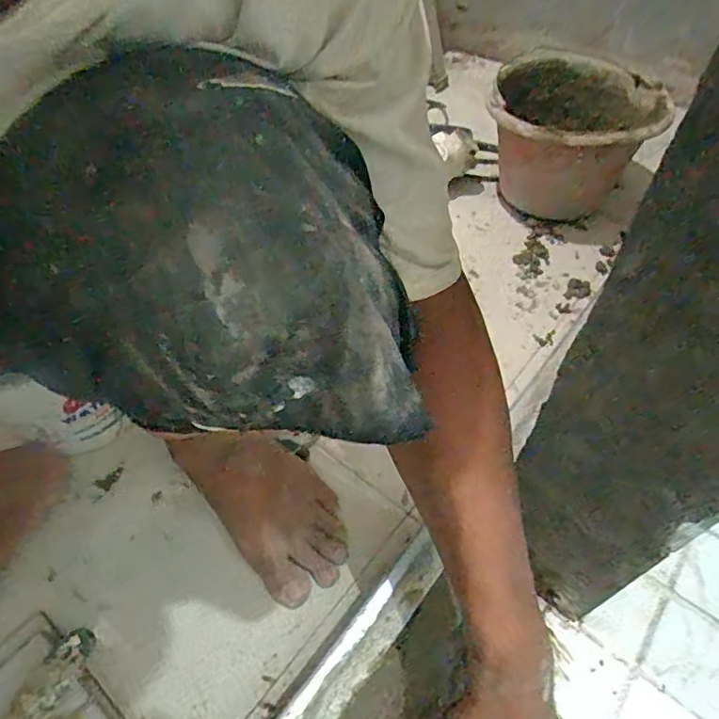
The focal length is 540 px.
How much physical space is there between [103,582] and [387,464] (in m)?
0.311

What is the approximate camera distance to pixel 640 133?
0.748 meters

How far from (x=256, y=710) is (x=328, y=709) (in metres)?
0.104

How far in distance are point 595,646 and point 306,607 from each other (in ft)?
0.858

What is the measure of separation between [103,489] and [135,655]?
172 millimetres

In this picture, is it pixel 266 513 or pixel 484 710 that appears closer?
pixel 484 710

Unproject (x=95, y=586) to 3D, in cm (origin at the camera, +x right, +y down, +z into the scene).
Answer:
(-26.3, 22.6, 54.0)

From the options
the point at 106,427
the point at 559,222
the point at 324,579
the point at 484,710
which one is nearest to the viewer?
the point at 484,710

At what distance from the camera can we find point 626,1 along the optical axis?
0.879 metres

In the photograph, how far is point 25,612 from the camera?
0.512 m

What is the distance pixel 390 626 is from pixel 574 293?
0.514 meters

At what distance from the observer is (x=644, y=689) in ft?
1.516

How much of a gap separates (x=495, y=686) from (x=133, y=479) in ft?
1.434

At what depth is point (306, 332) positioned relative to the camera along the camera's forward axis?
178 mm

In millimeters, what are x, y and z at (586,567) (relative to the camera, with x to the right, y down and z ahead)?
(176, 161, 420)

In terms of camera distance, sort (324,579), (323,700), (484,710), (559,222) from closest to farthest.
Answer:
(484,710)
(323,700)
(324,579)
(559,222)

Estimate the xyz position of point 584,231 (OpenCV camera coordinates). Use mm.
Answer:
(346, -197, 833)

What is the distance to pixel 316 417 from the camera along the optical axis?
19.9 cm

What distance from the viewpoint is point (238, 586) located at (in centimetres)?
53.7

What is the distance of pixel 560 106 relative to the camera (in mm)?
861

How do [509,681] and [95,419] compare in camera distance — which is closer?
[509,681]

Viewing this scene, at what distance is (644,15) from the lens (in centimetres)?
86.8

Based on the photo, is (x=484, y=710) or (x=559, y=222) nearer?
(x=484, y=710)
